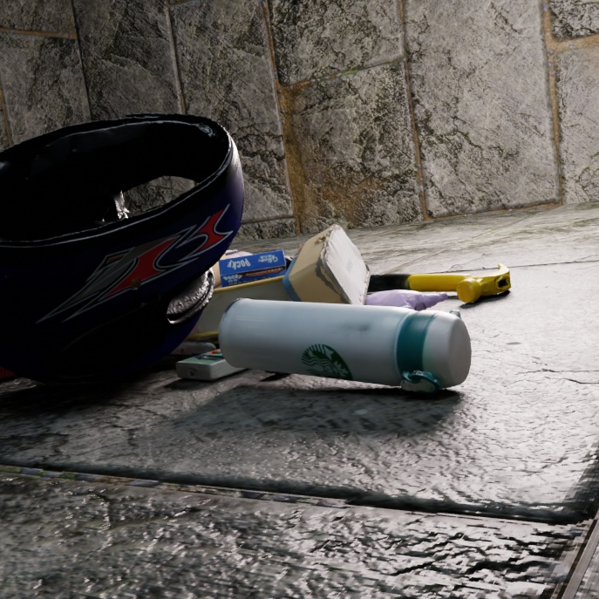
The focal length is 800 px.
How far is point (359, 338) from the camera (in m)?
0.65
